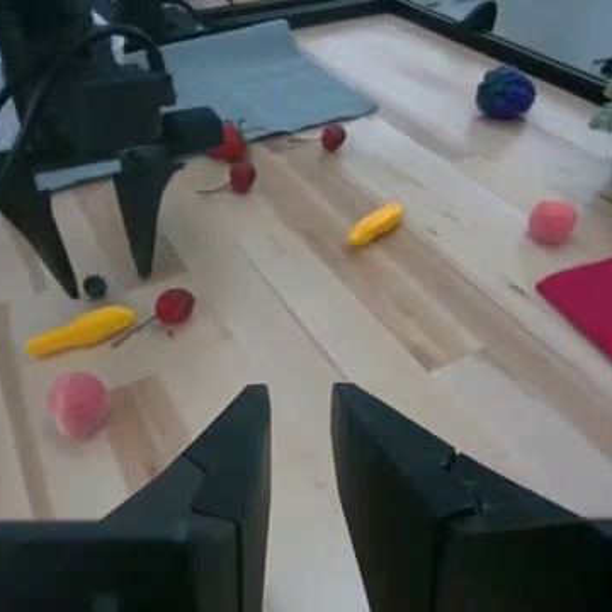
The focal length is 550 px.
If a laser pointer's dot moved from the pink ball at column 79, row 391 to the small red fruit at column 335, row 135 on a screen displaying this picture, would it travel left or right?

right

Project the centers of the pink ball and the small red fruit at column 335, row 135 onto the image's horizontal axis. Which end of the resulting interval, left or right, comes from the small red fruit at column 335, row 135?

right

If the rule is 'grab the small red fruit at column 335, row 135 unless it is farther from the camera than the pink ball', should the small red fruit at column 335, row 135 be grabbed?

no

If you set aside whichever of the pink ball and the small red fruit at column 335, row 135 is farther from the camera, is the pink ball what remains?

yes

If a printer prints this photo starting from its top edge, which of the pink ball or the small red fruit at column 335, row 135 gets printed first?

the small red fruit

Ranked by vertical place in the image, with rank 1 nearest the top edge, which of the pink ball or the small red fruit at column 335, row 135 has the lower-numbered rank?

the small red fruit

